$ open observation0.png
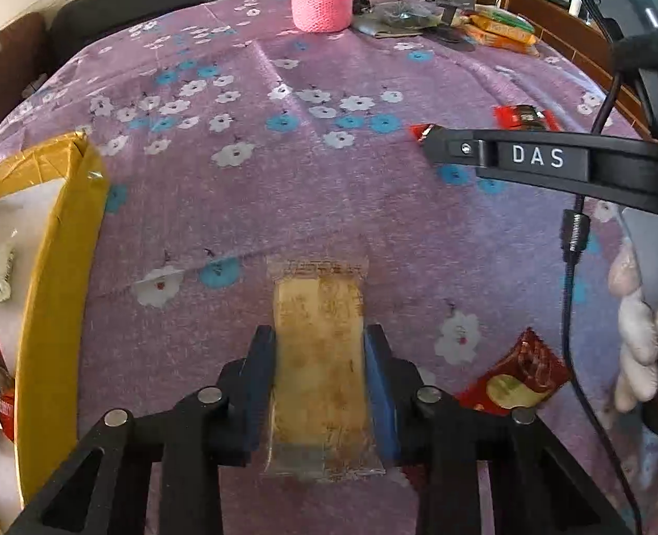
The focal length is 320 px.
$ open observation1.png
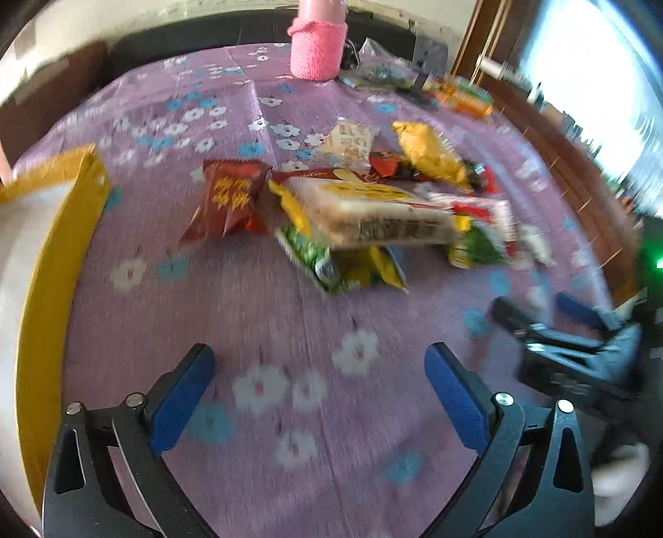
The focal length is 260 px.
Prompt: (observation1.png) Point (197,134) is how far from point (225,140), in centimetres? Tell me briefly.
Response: Point (225,140) and point (197,134) sit about 3.4 cm from each other.

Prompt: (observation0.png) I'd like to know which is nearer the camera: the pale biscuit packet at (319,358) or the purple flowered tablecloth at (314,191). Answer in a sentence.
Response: Of the pale biscuit packet at (319,358) and the purple flowered tablecloth at (314,191), the lower depth value goes to the pale biscuit packet.

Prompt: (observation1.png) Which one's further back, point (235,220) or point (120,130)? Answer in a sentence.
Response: Comparing how far point (235,220) and point (120,130) are from the camera, the farther is point (120,130).

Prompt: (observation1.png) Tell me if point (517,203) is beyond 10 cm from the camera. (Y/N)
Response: Y

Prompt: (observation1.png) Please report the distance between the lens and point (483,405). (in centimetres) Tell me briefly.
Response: Point (483,405) lies at roughly 6.2 cm from the camera.

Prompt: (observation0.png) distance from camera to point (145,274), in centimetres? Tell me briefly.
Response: The distance between the lens and point (145,274) is 14.3 cm.

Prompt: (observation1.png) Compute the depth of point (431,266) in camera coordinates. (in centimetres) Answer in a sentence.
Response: From where the picture was taken, point (431,266) is about 15.9 cm away.

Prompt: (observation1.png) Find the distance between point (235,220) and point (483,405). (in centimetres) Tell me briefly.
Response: The distance separating point (235,220) and point (483,405) is roughly 13.6 cm.

